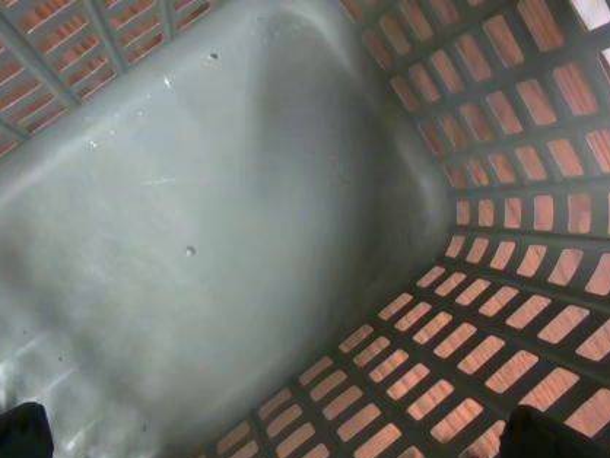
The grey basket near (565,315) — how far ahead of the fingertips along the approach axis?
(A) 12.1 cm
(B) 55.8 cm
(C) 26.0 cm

(A)

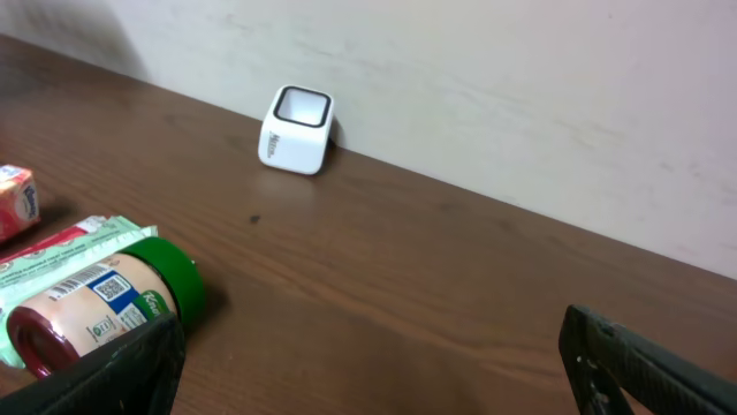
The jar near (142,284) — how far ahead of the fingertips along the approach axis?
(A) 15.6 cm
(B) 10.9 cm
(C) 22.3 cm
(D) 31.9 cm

(B)

